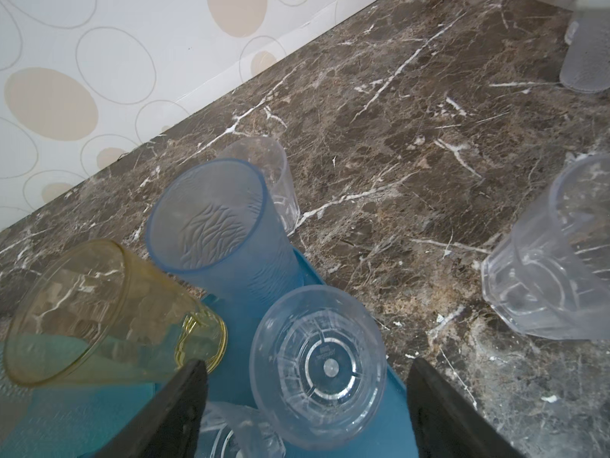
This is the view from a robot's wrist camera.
[request] Which one is less deep in the scene, the point at x=429, y=180 or the point at x=525, y=27?
A) the point at x=525, y=27
B) the point at x=429, y=180
[reply] B)
[request] The point at x=103, y=169: less than 12 in from camera?
A) Yes
B) No
[reply] B)
[request] Measure the point at x=525, y=27 to the point at x=489, y=334, straight line.
A) 8.2 in
B) 16.7 in
[reply] B)
[request] If you measured from the camera, how much farther would the point at x=394, y=49 be than the point at x=347, y=179?
A) 1.1 in
B) 3.7 in
C) 2.0 in
D) 0.6 in
[reply] B)
[request] From the camera, how far is the point at x=489, y=334?
A) 8.6 in
B) 12.9 in
[reply] A)
[request] How distant is the point at x=103, y=169 from the point at x=394, y=49?
A) 21.2 in
B) 34.5 in
[reply] A)
